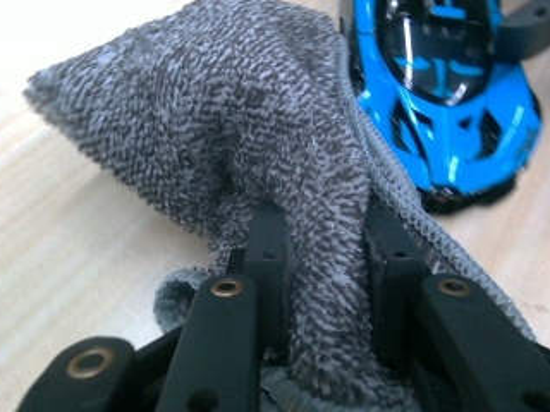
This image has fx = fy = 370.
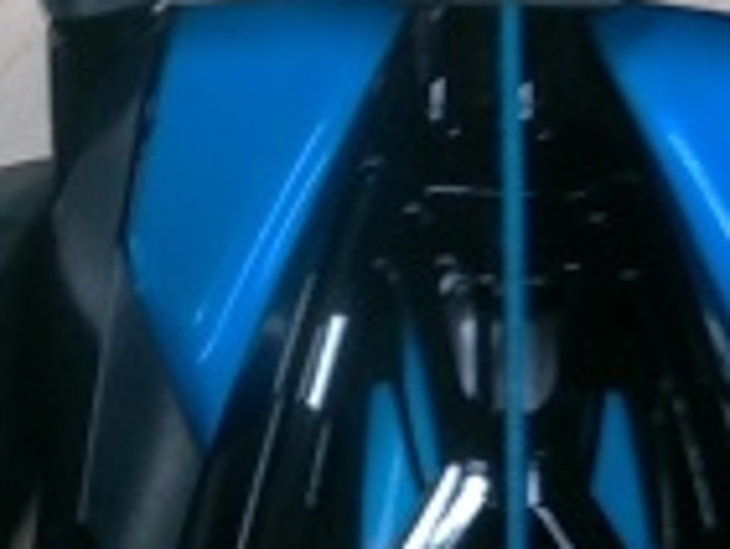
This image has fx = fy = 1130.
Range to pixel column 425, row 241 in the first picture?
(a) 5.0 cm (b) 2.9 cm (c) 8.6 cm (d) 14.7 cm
(c)
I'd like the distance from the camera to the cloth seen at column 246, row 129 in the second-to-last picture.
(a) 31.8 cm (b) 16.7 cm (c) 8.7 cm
(c)
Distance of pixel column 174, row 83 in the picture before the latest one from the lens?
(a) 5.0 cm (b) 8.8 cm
(b)
